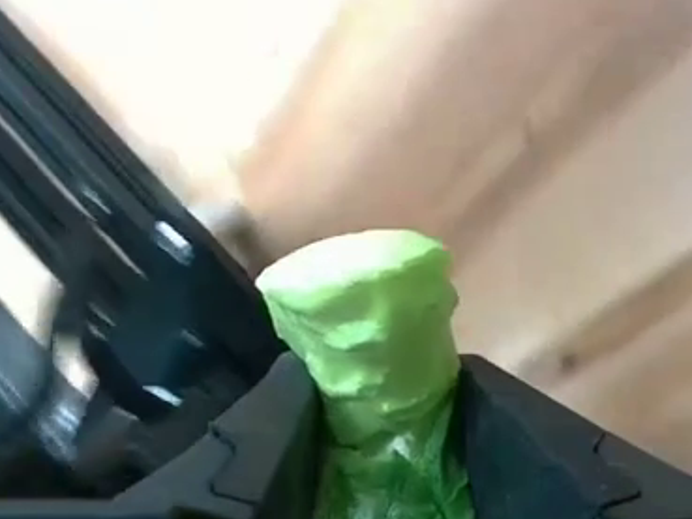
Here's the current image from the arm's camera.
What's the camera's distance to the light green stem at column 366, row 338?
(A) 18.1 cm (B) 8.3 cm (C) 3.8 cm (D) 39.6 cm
(B) 8.3 cm
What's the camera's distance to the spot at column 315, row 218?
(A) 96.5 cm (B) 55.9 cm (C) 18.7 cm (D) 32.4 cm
(C) 18.7 cm
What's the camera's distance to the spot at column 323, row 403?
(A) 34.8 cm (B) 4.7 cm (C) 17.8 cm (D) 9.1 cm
(D) 9.1 cm
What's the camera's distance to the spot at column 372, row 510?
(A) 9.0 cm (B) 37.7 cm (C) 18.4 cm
(A) 9.0 cm
